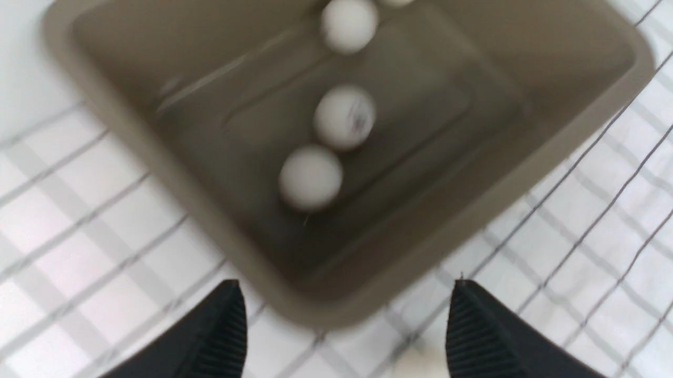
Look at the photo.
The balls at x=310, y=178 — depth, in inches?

12 in

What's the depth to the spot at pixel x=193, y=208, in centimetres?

21 cm

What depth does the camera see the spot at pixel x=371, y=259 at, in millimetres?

269 mm

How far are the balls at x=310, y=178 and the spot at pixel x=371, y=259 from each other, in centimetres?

7 cm

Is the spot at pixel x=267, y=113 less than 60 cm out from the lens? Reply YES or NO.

YES

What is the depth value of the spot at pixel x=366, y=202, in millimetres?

326 mm

